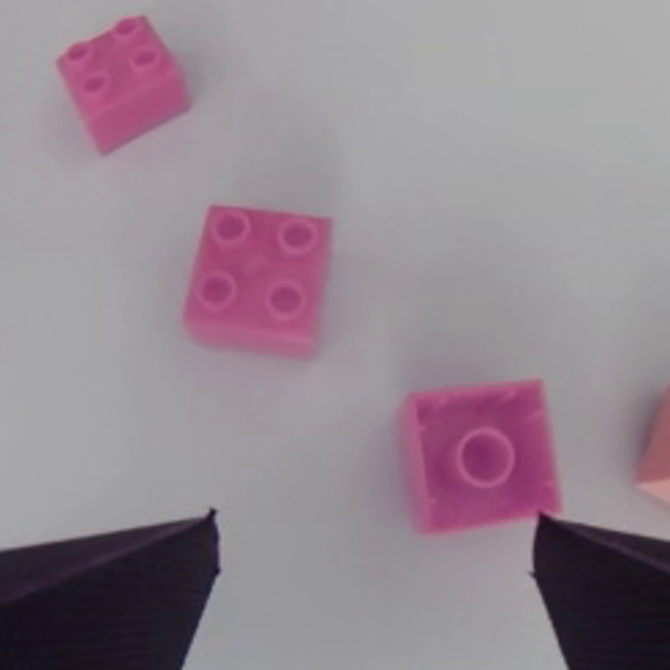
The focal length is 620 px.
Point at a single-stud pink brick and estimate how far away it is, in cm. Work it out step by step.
Pixel: (472, 431)
Opposite edges: (404, 467), (552, 442)
Span in pixels = √((552 − 404)² + (467 − 442)²) = 150 px
True span ≈ 3.5 cm
Depth = focal length × true span / span in pixels = 620 × 3.5 / 150 = 14.5 cm
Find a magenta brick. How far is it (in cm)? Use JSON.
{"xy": [121, 74], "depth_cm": 15.1}
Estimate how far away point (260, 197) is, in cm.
16.7
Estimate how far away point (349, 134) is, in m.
0.175
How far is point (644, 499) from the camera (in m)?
0.158
